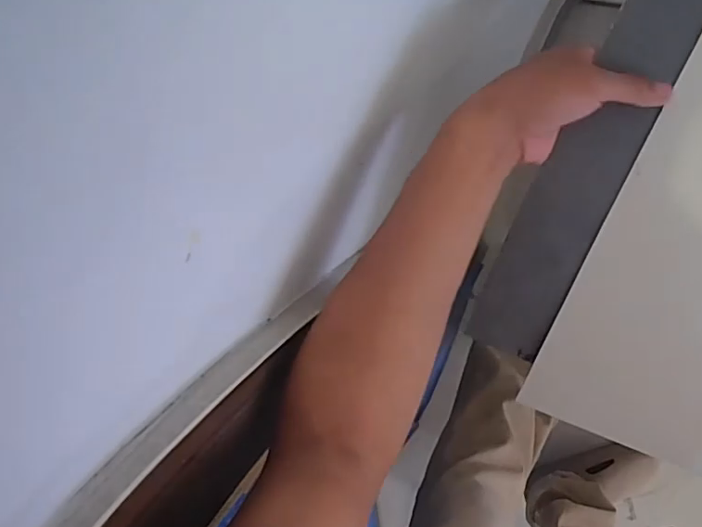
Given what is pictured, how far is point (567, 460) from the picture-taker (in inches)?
35.04

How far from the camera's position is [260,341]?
12.37 inches

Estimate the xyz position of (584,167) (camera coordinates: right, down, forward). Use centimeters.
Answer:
(15.2, -6.9, 36.0)

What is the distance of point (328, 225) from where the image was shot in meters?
0.38

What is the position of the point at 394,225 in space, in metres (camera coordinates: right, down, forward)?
(0.025, -0.022, 0.336)

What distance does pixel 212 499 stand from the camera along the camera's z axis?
0.27 metres

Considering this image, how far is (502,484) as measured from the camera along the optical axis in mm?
524

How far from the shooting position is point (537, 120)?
333mm

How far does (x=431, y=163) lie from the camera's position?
0.33 meters

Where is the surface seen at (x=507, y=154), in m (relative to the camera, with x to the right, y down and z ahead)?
(0.094, -0.070, 0.343)

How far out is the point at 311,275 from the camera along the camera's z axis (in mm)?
374

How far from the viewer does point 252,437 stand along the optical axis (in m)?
0.30
